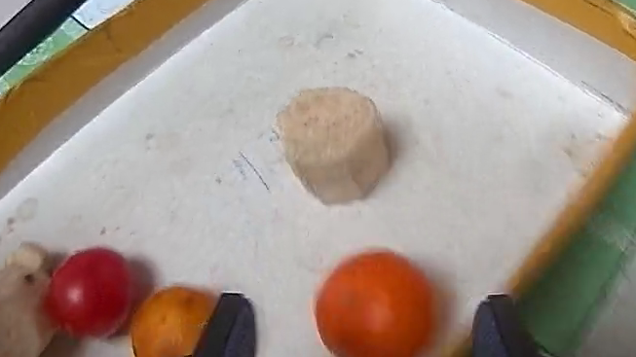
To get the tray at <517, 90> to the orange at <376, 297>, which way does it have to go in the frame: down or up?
down
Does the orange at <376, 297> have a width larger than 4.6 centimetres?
nope
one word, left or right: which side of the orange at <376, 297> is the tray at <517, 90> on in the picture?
right
